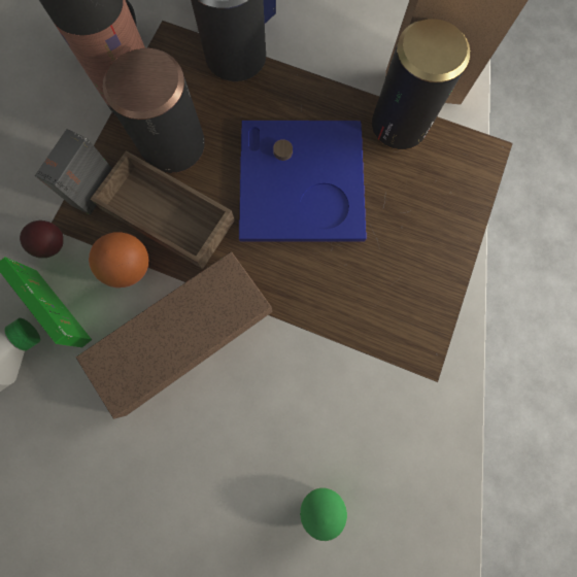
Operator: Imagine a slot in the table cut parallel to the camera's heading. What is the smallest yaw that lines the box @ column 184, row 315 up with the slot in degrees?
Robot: 52 degrees
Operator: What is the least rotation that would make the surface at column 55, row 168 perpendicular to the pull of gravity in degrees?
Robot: 0 degrees
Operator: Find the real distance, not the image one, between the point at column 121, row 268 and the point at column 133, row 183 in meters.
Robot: 0.120 m
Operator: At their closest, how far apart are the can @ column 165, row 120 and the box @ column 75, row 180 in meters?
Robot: 0.035 m
